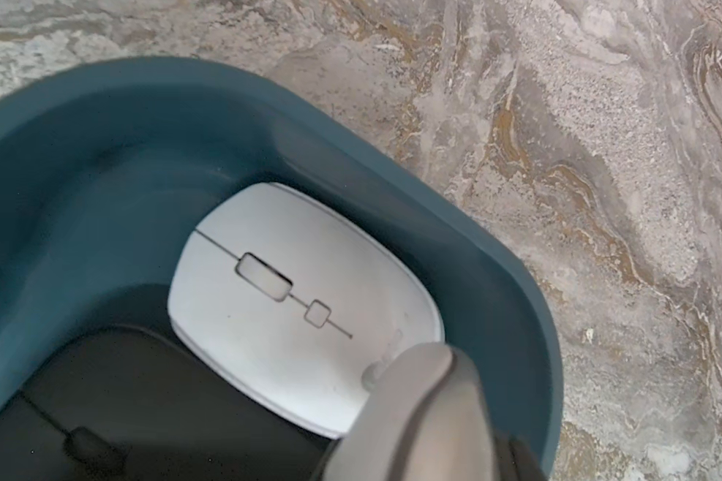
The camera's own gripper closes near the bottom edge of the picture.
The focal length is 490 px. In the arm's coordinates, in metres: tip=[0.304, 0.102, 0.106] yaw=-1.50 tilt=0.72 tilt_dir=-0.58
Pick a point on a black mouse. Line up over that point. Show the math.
Black mouse: pixel (124, 456)
Going straight down, the gripper lands at: (334, 371)
Gap right in the picture ≈ -0.056 m
Gap up in the picture ≈ -0.016 m
Picture right, in the arm's axes = (cos(yaw), sin(yaw)) = (cos(-1.50), sin(-1.50)) = (0.071, -0.997)
Picture up, in the arm's axes = (-sin(yaw), cos(yaw)) = (0.997, 0.071)
Move = gap right × picture right + gap up × picture up = -0.056 × (0.071, -0.997) + (-0.016) × (0.997, 0.071) = (-0.020, 0.055) m
Target = tip + move = (0.304, 0.102) + (-0.020, 0.055) = (0.284, 0.157) m
Distance to move = √((-0.020)² + 0.055²) = 0.059 m
Already lined up (within 0.02 m)? 0.059 ≥ 0.02, so no
